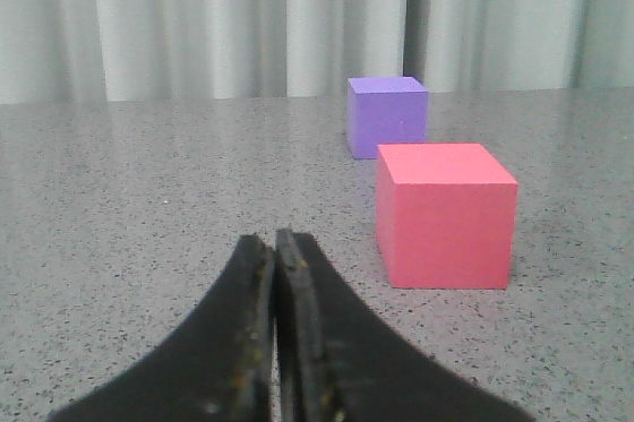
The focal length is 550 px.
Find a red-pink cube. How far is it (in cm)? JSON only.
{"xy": [446, 195], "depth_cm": 27.8}
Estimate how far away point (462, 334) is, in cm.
26.0
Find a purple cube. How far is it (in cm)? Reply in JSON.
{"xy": [386, 106], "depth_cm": 46.9}
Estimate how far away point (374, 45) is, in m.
0.70
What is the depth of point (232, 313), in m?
0.09
